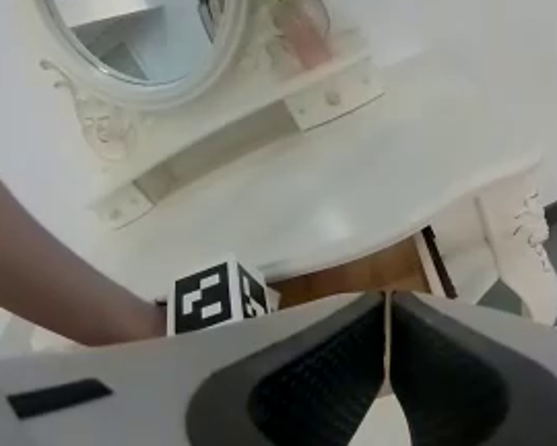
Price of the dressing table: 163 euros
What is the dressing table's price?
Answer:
163 euros
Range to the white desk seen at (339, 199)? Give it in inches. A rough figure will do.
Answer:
14
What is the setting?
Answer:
It is a white, ornate dressing table with a mirror, against a pale wall.
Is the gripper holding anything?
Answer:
No, its jaws are closed and don't appear to be holding anything.
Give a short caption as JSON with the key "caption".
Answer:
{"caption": "A white vanity table with an oval mirror and an open drawer, seen from above a gripper"}
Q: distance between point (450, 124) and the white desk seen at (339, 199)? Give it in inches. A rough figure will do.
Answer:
7
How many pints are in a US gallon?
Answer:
There are 8 pints in a US gallon.
